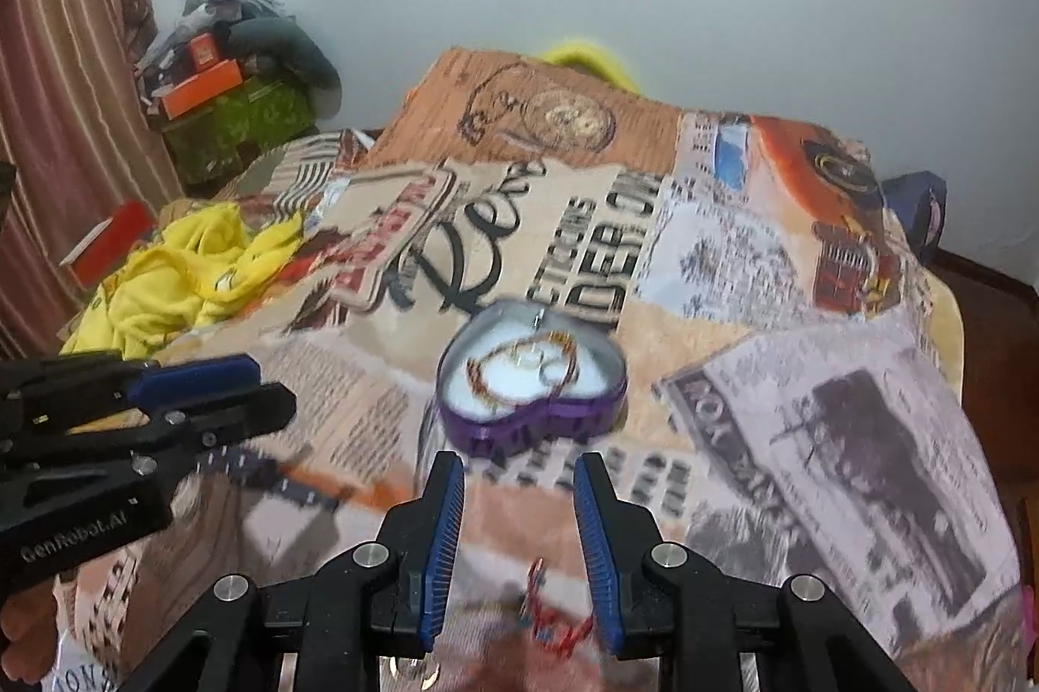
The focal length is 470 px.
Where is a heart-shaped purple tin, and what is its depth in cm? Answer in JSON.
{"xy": [483, 429], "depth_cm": 22.5}
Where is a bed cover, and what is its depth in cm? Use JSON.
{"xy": [796, 433], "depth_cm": 22.9}
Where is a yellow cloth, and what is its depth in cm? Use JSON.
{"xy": [203, 270], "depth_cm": 52.0}
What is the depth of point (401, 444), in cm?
23.5
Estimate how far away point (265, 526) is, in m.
0.190
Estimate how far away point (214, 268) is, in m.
0.531
